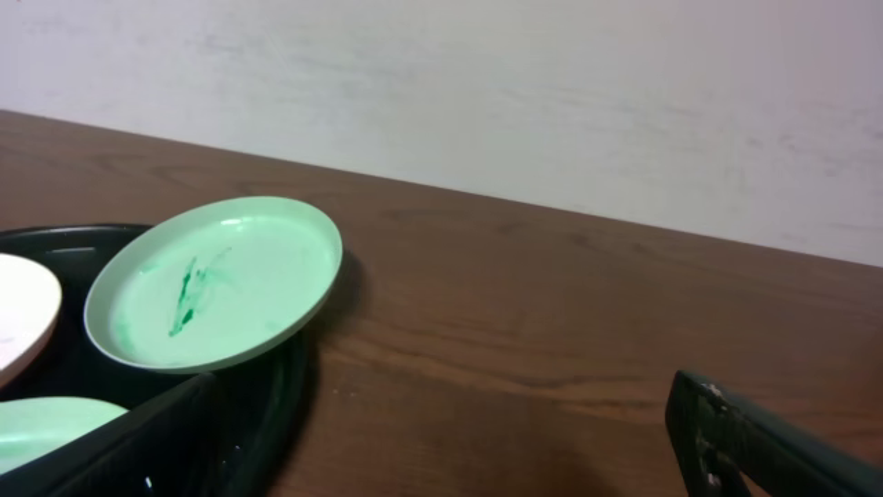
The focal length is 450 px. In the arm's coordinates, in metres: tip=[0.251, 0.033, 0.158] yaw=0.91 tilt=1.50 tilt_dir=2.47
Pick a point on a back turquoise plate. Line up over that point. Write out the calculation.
Back turquoise plate: at (214, 282)
Going straight down, the gripper lands: below the picture
Offset right in the picture ≈ -0.167 m
Offset up in the picture ≈ 0.229 m
Picture right, in the arm's axes = (cos(yaw), sin(yaw)) = (cos(0.91), sin(0.91)) = (0.614, 0.790)
Picture up, in the arm's axes = (-sin(yaw), cos(yaw)) = (-0.790, 0.614)
Move = offset right × picture right + offset up × picture up = -0.167 × (0.614, 0.790) + 0.229 × (-0.790, 0.614) = (-0.283, 0.009) m
New position = tip + move = (0.251, 0.033) + (-0.283, 0.009) = (-0.032, 0.042) m
Distance to move = √((-0.283)² + 0.009²) = 0.283 m
Lined up before moving (within 0.02 m)? 0.283 ≥ 0.02, so no
